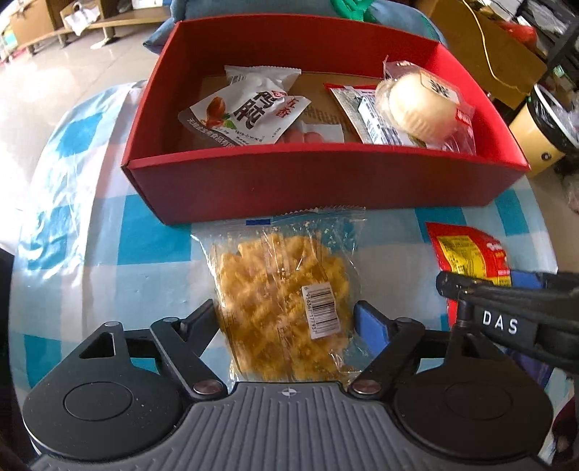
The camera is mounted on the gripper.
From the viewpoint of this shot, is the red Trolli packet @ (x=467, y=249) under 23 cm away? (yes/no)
Yes
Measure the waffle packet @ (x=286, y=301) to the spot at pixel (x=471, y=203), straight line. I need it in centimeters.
18.6
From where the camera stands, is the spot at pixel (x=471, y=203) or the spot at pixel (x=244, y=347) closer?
spot at pixel (x=244, y=347)
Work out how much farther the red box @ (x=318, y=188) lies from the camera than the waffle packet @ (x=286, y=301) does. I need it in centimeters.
2.9
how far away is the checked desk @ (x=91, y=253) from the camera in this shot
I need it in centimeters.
15.7
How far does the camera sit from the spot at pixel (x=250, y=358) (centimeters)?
11.8
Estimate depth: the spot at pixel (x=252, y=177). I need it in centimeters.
13.5
